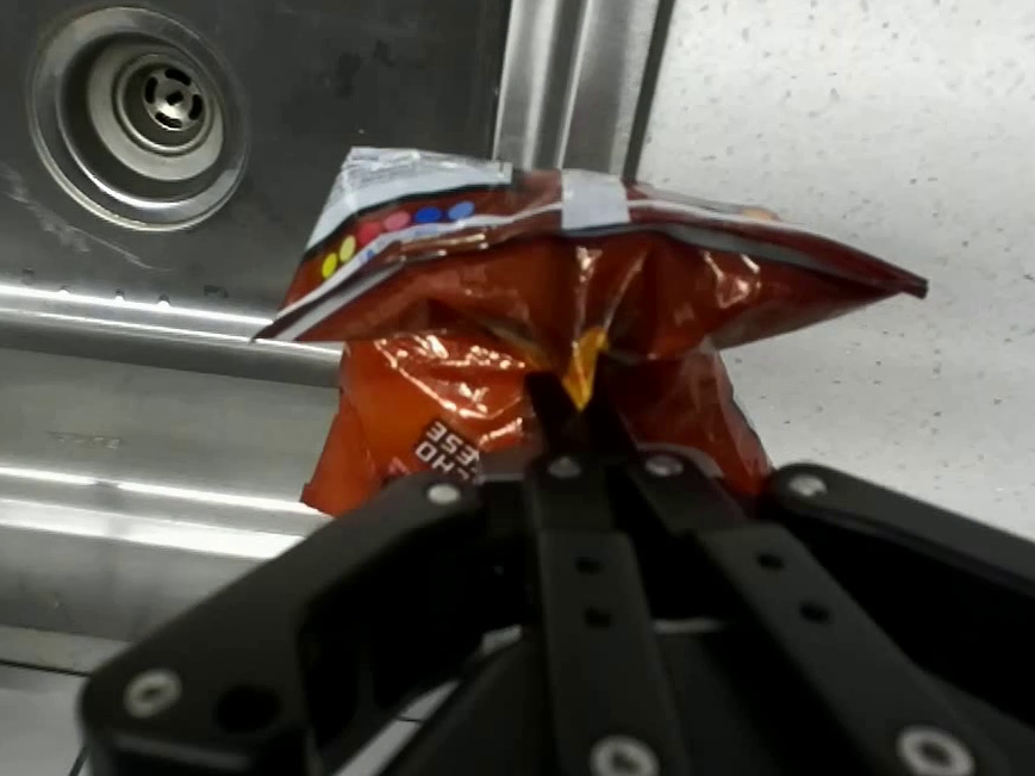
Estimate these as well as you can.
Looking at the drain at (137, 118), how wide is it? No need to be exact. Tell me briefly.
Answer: The breadth of the drain at (137, 118) is about 11 cm.
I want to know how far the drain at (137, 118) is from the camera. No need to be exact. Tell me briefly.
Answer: Looking through the camera, the drain at (137, 118) is about 47 cm away.
